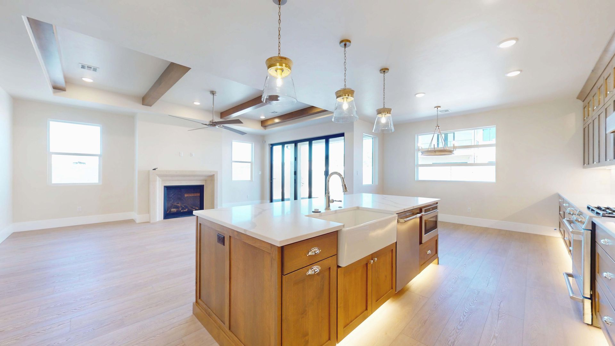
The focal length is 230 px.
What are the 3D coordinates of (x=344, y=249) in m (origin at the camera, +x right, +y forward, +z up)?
(0.24, 1.50, -0.49)

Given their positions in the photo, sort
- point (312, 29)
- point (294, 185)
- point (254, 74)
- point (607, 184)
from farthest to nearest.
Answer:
point (294, 185), point (607, 184), point (254, 74), point (312, 29)

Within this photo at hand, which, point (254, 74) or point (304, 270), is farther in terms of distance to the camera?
point (254, 74)

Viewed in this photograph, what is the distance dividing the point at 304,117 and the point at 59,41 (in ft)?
14.6

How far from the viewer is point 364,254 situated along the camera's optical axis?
1.70m

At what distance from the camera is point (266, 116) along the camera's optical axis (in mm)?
6789

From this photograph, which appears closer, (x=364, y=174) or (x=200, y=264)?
(x=200, y=264)

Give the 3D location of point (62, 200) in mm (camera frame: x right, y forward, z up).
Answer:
(-5228, 4965, -584)

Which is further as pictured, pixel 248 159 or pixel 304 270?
pixel 248 159

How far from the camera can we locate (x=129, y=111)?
5.34 m

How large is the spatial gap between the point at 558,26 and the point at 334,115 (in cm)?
216

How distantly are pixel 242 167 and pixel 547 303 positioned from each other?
742 centimetres

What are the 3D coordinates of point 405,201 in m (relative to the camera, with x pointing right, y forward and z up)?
(1.19, 2.83, -0.34)

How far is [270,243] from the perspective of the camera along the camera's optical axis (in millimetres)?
1245

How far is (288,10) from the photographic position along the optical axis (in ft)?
6.39

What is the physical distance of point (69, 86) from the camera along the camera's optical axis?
442cm

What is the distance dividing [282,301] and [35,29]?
12.0 ft

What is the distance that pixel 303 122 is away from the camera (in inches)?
255

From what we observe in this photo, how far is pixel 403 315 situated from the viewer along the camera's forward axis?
2.03 meters

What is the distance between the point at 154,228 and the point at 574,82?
25.5 feet

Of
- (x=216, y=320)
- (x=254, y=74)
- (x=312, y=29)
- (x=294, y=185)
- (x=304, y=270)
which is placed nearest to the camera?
(x=304, y=270)

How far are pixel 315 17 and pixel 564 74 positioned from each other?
11.8 feet

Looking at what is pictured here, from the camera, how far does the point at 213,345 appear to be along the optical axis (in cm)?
166
